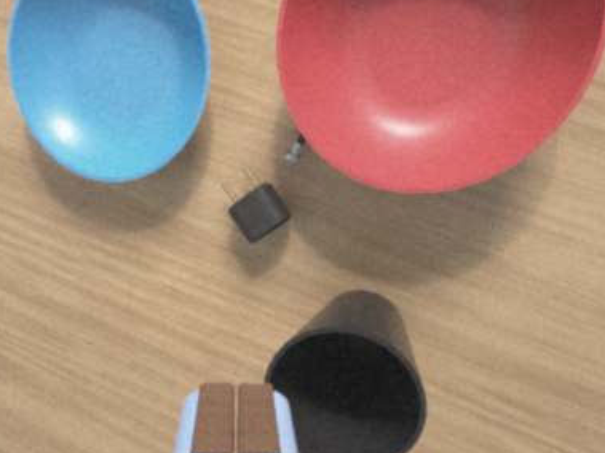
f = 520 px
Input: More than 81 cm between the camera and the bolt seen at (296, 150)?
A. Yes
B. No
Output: B. No
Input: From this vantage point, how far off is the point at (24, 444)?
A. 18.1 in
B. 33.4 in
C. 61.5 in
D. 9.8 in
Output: A. 18.1 in
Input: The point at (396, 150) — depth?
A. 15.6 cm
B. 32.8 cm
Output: B. 32.8 cm
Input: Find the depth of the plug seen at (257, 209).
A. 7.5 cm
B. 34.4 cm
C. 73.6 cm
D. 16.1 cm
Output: B. 34.4 cm
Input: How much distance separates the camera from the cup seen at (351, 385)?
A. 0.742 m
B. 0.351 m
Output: B. 0.351 m
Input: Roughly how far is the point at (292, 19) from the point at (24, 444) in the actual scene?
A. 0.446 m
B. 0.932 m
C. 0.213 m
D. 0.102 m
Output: A. 0.446 m
